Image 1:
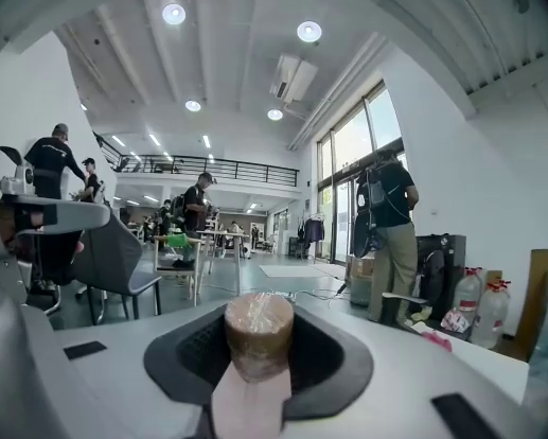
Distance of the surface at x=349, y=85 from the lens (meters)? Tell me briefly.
Roughly 3.54 meters from the viewpoint.
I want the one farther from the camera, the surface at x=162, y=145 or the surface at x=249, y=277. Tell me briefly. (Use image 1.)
The surface at x=162, y=145, by depth.
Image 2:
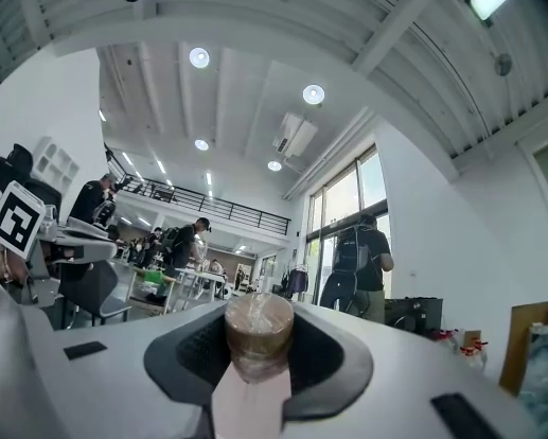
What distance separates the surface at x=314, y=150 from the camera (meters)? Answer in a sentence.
It's 5.98 meters away.
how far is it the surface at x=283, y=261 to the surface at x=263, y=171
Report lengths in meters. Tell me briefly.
approx 4.31 meters
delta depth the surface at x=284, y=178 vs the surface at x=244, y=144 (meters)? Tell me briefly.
By about 1.34 meters.
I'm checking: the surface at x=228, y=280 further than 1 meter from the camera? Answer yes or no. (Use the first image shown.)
yes
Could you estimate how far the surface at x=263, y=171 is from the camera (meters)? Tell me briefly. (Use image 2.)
Maybe 7.52 meters.
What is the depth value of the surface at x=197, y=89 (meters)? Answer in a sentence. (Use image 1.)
The camera is 4.74 meters from the surface at x=197, y=89.
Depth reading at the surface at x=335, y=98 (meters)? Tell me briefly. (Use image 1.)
4.03 meters.
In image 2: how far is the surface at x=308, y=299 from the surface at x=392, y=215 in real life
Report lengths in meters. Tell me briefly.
Just about 3.62 meters.
